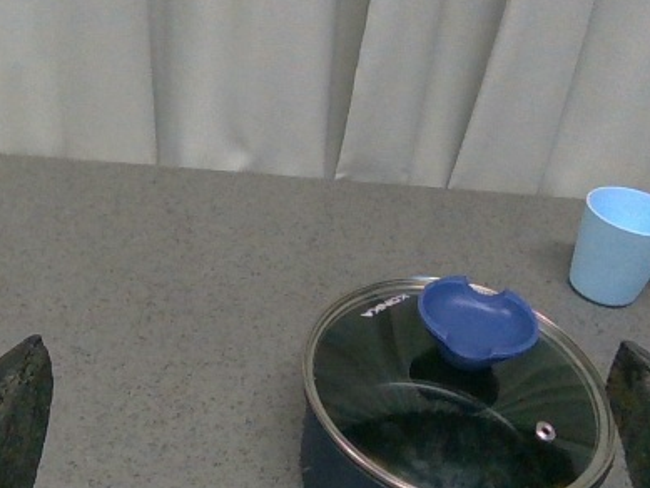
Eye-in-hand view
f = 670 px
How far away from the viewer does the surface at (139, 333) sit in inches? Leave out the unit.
19.6

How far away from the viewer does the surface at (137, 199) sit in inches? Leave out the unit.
26.0

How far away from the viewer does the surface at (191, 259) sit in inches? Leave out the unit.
23.1

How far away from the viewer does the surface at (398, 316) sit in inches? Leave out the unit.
15.9

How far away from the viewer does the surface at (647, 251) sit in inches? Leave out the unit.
22.0

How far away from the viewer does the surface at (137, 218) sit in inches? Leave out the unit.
25.0

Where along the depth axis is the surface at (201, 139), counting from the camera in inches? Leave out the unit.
28.4

